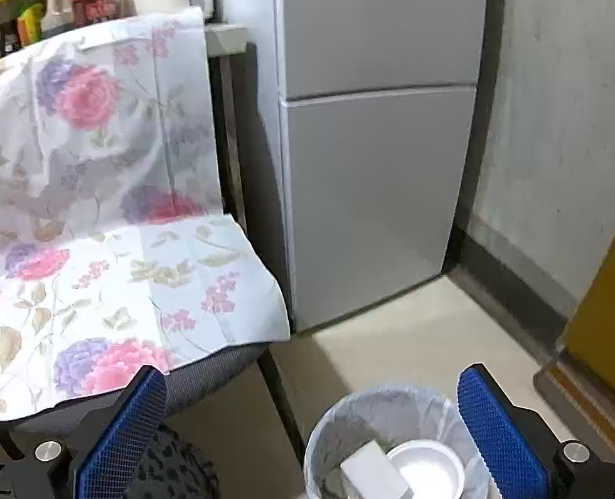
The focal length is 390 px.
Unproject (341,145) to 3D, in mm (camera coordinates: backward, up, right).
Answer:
(-729, 201, 66)

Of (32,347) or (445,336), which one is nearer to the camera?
(32,347)

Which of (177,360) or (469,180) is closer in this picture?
(177,360)

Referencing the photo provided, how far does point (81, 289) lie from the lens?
48.9 centimetres

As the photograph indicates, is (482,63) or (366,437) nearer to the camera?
(366,437)

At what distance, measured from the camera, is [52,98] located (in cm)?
49.6

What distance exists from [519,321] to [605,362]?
32.4 cm

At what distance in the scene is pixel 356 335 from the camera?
100.4cm

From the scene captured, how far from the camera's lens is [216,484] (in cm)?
38.2

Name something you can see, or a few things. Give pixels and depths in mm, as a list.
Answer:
- white flat box (372,476): 502 mm
- floor (406,332): 1006 mm
- white bowl (432,480): 539 mm

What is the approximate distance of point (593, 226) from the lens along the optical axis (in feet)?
2.37

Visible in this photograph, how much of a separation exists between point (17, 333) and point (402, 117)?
2.577 feet

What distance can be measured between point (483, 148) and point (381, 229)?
1.279 ft

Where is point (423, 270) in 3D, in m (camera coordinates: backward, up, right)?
(-1.106, -0.060, 0.343)

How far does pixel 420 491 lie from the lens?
20.96 inches

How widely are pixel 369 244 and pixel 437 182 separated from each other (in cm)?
23.7

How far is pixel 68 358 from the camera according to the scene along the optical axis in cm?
38.1

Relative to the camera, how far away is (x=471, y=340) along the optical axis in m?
0.97
